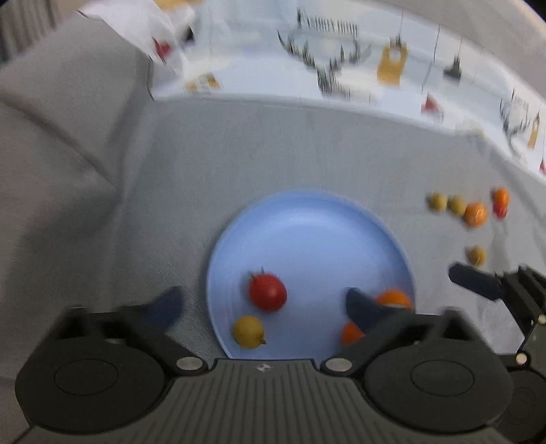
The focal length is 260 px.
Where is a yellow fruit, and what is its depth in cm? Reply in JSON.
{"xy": [248, 331], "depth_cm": 18.5}
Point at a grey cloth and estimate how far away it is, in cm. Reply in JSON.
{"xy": [68, 154], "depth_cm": 15.5}
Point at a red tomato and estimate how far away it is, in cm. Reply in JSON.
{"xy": [267, 292], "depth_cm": 19.8}
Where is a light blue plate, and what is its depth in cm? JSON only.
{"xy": [307, 232], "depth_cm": 24.8}
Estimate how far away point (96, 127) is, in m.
0.185
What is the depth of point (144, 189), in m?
0.263
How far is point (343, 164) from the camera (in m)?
0.314
